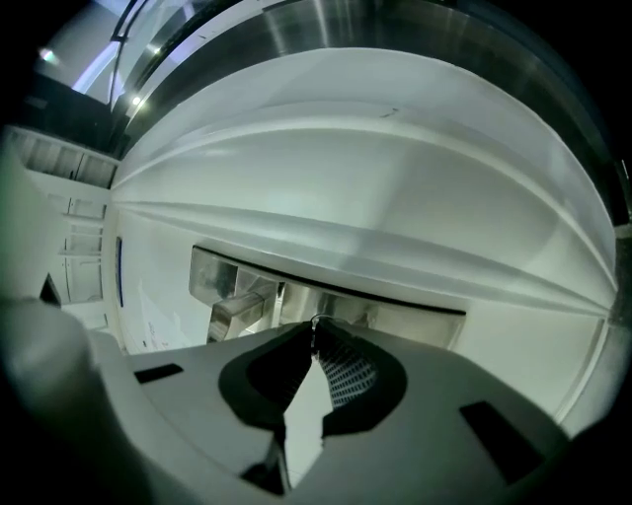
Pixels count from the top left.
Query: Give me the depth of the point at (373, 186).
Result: 8.3cm
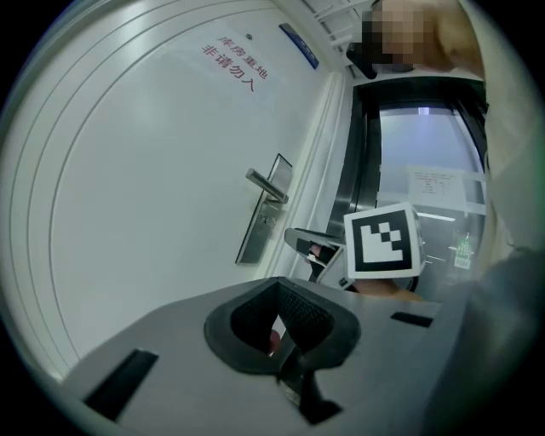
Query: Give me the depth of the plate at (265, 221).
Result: 35.4cm
